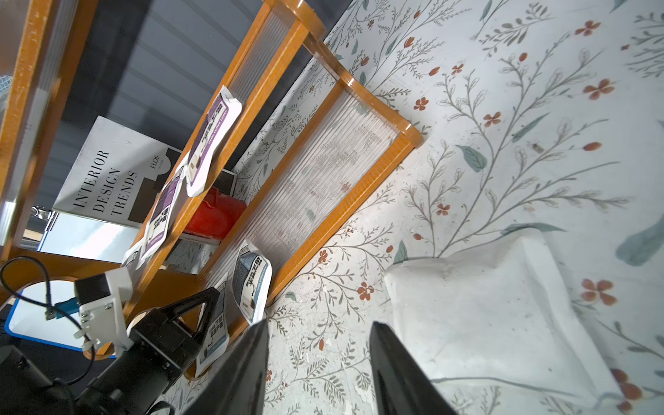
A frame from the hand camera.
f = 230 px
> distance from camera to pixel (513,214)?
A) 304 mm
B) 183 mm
B)
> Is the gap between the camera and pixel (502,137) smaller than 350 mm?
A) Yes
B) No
A)
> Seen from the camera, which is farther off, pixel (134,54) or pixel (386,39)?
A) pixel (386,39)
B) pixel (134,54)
B)
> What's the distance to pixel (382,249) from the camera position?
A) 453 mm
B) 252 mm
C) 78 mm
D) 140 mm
B)
